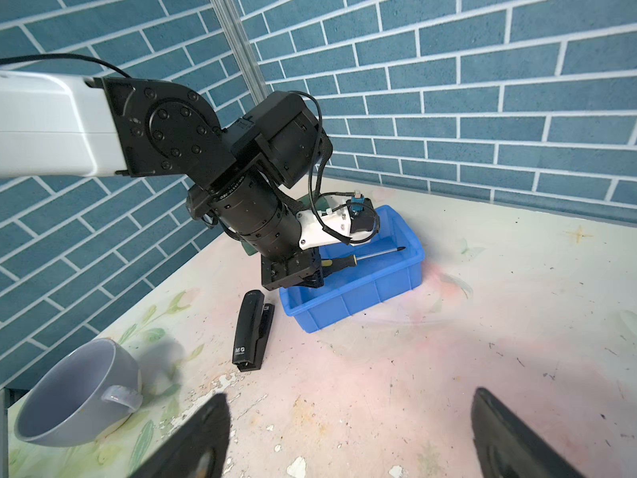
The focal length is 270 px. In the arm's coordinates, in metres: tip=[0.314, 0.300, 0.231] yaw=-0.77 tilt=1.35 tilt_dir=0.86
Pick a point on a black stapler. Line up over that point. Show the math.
Black stapler: at (252, 335)
Spot straight below the gripper: below the image
Gap right in the image ≈ -0.178 m
Gap up in the image ≈ 0.175 m
Image right, in the arm's axes = (cos(yaw), sin(yaw)) = (cos(-0.77), sin(-0.77)) = (0.718, -0.696)
Image up, in the arm's axes = (-sin(yaw), cos(yaw)) = (0.696, 0.718)
Move = gap right · image right + gap up · image up = -0.178 · (0.718, -0.696) + 0.175 · (0.696, 0.718) = (-0.006, 0.250) m
Target = tip + move = (0.314, 0.300) + (-0.006, 0.250) = (0.308, 0.550) m
Distance to move = √((-0.006)² + 0.250²) = 0.250 m
Already lined up (within 0.02 m)? 0.250 ≥ 0.02, so no
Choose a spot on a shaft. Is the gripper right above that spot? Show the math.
Shaft: at (374, 254)
Spot straight below the gripper: below the image
Gap right in the image ≈ 0.005 m
Gap up in the image ≈ 0.275 m
Image right, in the arm's axes = (cos(yaw), sin(yaw)) = (cos(-0.77), sin(-0.77)) = (0.718, -0.696)
Image up, in the arm's axes = (-sin(yaw), cos(yaw)) = (0.696, 0.718)
Move = gap right · image right + gap up · image up = 0.005 · (0.718, -0.696) + 0.275 · (0.696, 0.718) = (0.195, 0.194) m
Target = tip + move = (0.314, 0.300) + (0.195, 0.194) = (0.509, 0.494) m
Distance to move = √(0.195² + 0.194²) = 0.275 m
Lined up (within 0.02 m)? 0.275 ≥ 0.02, so no
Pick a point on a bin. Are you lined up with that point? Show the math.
Bin: at (362, 298)
Spot straight below the gripper: below the image
Gap right in the image ≈ -0.020 m
Gap up in the image ≈ 0.203 m
Image right, in the arm's axes = (cos(yaw), sin(yaw)) = (cos(-0.77), sin(-0.77)) = (0.718, -0.696)
Image up, in the arm's axes = (-sin(yaw), cos(yaw)) = (0.696, 0.718)
Move = gap right · image right + gap up · image up = -0.020 · (0.718, -0.696) + 0.203 · (0.696, 0.718) = (0.127, 0.160) m
Target = tip + move = (0.314, 0.300) + (0.127, 0.160) = (0.441, 0.460) m
Distance to move = √(0.127² + 0.160²) = 0.204 m
Lined up (within 0.02 m)? 0.204 ≥ 0.02, so no
